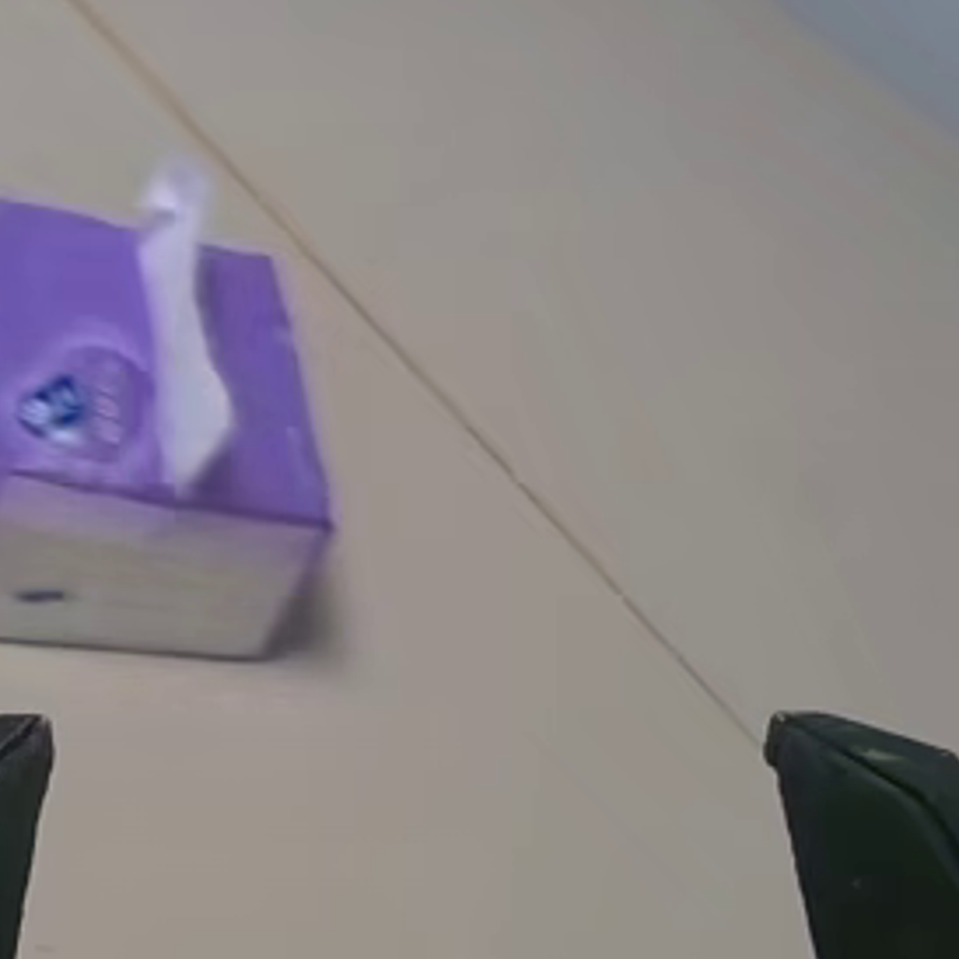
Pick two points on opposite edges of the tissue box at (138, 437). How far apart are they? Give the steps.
Physical size ~ 10.6 cm
Endpoints: (122, 645), (151, 275)
Apparent size = sqrt((151 - 122)**2 + (645 - 275)**2) = 371 px
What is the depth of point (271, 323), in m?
0.425
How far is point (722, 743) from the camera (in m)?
0.471
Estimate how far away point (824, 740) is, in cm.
11.7
